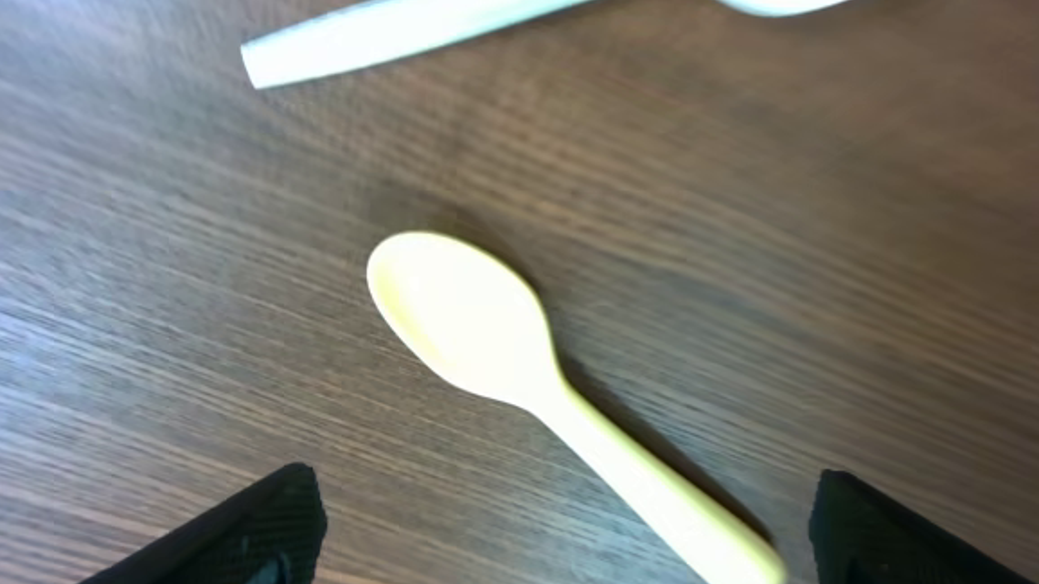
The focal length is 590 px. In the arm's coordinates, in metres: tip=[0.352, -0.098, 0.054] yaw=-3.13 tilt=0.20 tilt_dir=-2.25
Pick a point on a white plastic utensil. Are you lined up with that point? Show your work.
White plastic utensil: at (461, 309)
Where the gripper would land: (538, 355)
Error right in the picture ≈ -0.019 m
Error up in the picture ≈ 0.013 m
Picture right, in the arm's axes = (cos(yaw), sin(yaw)) = (cos(-3.13), sin(-3.13)) = (-1.000, -0.012)
Picture up, in the arm's axes = (-sin(yaw), cos(yaw)) = (0.012, -1.000)
Move = error right × picture right + error up × picture up = -0.019 × (-1.000, -0.012) + 0.013 × (0.012, -1.000) = (0.019, -0.013) m
Goal = tip + move = (0.352, -0.098) + (0.019, -0.013) = (0.371, -0.111) m
Length of the move = √(0.019² + (-0.013)²) = 0.023 m
Lined up (within 0.02 m)? 0.023 ≥ 0.02, so no
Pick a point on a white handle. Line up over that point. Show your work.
White handle: at (734, 559)
Where the gripper would land: (538, 355)
Error right in the picture ≈ 0.059 m
Error up in the picture ≈ -0.070 m
Picture right, in the arm's axes = (cos(yaw), sin(yaw)) = (cos(-3.13), sin(-3.13)) = (-1.000, -0.012)
Picture up, in the arm's axes = (-sin(yaw), cos(yaw)) = (0.012, -1.000)
Move = error right × picture right + error up × picture up = 0.059 × (-1.000, -0.012) + (-0.070) × (0.012, -1.000) = (-0.060, 0.069) m
Goal = tip + move = (0.352, -0.098) + (-0.060, 0.069) = (0.292, -0.029) m
Length of the move = √((-0.060)² + 0.069²) = 0.091 m
Lined up already (within 0.02 m)? 0.091 ≥ 0.02, so no
